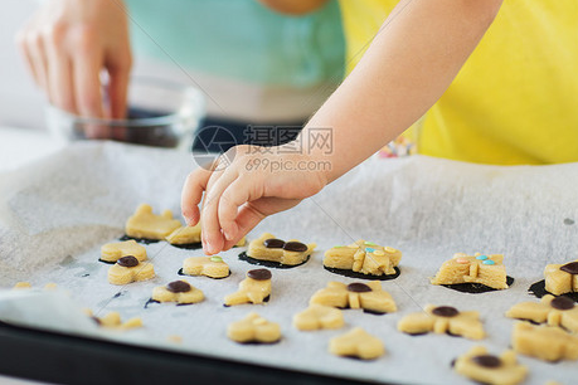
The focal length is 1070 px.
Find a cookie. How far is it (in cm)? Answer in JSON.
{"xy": [443, 322], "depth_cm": 64.3}
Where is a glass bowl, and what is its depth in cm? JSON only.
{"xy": [144, 118], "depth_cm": 98.0}
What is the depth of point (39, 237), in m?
0.74
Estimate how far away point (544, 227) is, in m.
0.74
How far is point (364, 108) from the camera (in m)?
0.67
